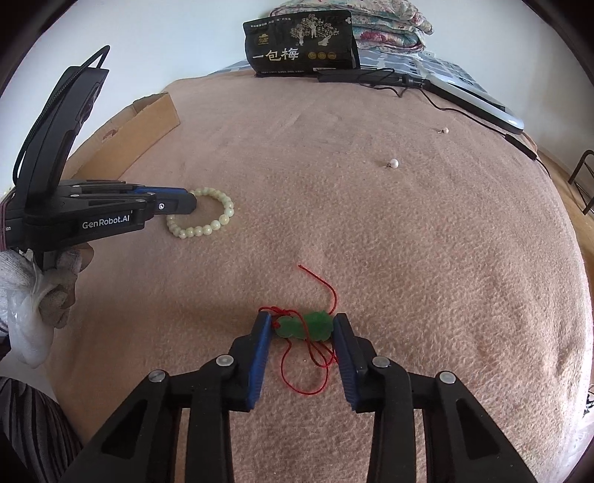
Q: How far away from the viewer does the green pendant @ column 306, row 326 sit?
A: The depth is 117mm.
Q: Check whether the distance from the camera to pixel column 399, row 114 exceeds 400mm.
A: no
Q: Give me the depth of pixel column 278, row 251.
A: Roughly 148mm.
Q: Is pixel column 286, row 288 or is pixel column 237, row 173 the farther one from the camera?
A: Pixel column 237, row 173 is deeper.
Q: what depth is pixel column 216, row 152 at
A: 221mm or so.
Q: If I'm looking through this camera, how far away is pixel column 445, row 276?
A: The depth is 127mm.
